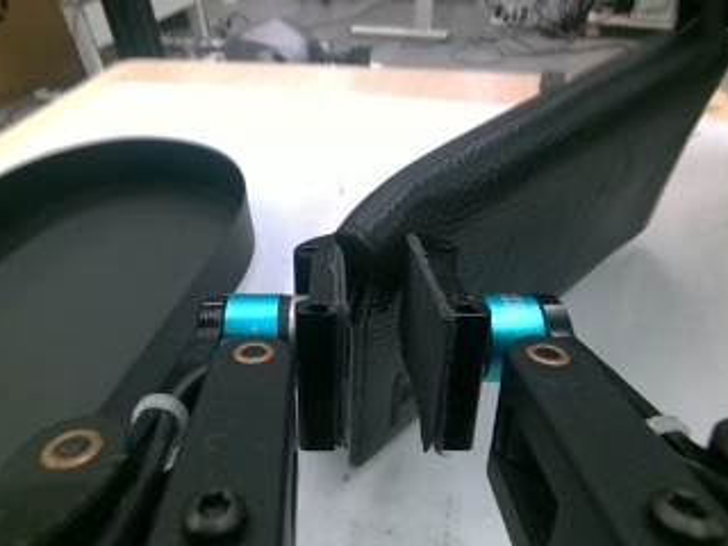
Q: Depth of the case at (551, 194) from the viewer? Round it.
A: 15 cm
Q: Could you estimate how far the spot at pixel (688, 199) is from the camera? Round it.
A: 28 cm
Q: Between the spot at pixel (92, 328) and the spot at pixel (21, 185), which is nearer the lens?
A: the spot at pixel (92, 328)
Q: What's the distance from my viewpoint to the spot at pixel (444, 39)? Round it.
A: 242 cm
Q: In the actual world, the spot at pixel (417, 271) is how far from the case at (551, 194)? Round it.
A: 7 cm
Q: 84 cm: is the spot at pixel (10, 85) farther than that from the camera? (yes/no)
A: yes
